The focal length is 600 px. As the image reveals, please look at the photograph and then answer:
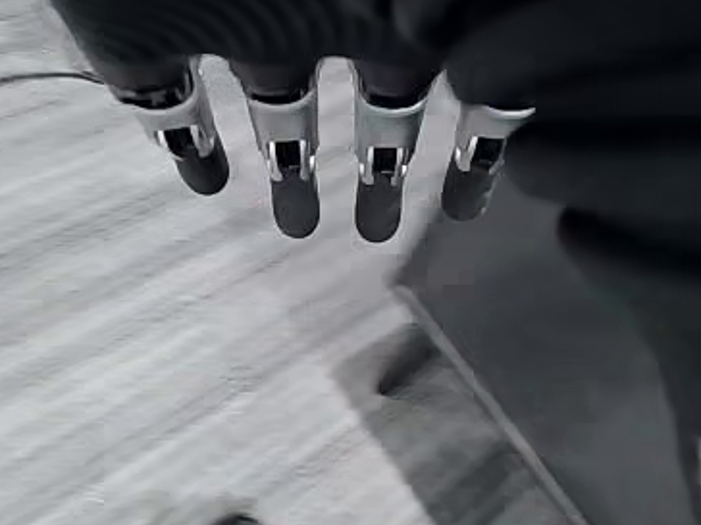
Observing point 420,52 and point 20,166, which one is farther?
point 20,166

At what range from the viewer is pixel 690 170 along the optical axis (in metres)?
0.064

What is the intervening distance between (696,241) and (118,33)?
0.258ft

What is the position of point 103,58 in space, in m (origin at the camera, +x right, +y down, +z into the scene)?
(-0.038, -0.031, 0.096)

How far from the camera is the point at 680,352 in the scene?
0.087 meters

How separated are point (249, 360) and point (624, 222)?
2.014 ft

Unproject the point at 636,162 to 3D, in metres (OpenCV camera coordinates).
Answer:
(0.032, -0.011, 0.069)

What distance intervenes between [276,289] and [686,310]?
2.110ft

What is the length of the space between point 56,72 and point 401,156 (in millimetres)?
739

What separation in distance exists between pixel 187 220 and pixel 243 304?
0.124 meters

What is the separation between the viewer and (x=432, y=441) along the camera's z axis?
2.204 ft

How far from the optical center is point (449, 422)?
0.687 metres

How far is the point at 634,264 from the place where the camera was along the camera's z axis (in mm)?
82

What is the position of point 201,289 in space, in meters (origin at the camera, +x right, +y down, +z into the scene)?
(-0.169, 0.032, 0.688)

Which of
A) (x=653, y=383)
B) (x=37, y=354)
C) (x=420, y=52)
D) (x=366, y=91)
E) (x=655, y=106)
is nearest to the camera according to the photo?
(x=655, y=106)

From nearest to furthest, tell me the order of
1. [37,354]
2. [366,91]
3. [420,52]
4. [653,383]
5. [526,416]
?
[420,52] → [366,91] → [653,383] → [526,416] → [37,354]

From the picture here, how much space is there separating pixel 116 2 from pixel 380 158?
8.9 cm

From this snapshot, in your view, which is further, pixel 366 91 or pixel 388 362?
pixel 388 362

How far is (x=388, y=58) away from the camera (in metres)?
0.095

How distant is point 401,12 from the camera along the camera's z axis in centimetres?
6.6

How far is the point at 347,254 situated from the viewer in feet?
2.466

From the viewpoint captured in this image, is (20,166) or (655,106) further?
(20,166)

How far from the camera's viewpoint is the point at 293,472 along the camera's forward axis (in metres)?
0.619
